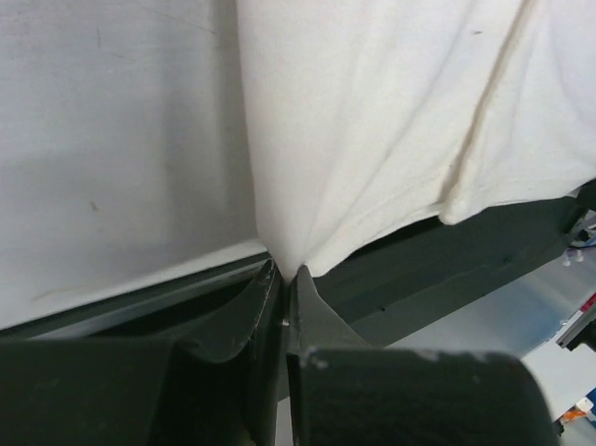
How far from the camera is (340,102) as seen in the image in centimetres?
13.4

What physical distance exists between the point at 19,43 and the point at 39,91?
0.035ft

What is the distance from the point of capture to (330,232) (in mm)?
166

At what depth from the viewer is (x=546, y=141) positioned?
21.1cm

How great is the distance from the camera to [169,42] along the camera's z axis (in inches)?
3.93

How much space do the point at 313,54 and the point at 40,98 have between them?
0.244 feet

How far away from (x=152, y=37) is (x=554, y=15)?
0.540ft

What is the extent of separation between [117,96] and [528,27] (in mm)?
161

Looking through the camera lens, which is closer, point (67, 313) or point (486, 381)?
point (486, 381)

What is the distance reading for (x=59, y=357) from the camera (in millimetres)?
32

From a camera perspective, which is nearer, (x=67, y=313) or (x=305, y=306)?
(x=305, y=306)

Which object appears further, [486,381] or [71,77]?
[71,77]

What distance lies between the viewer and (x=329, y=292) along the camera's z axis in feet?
0.731

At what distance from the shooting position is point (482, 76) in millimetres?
167

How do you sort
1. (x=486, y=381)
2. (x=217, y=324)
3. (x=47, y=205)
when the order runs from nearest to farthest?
(x=486, y=381)
(x=217, y=324)
(x=47, y=205)

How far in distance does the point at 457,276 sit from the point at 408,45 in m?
0.222

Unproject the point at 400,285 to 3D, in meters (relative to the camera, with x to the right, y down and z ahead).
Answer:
(0.070, 0.043, 0.265)

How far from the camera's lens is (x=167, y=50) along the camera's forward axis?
101mm

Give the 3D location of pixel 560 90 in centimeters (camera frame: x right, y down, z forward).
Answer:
(13.2, -6.7, 19.3)

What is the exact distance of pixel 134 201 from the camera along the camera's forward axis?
4.86 inches

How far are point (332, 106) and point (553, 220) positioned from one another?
306mm

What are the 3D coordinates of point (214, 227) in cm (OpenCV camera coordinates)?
(-3.2, 0.2, 14.7)

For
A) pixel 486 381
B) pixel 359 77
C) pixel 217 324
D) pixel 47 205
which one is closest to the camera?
pixel 486 381
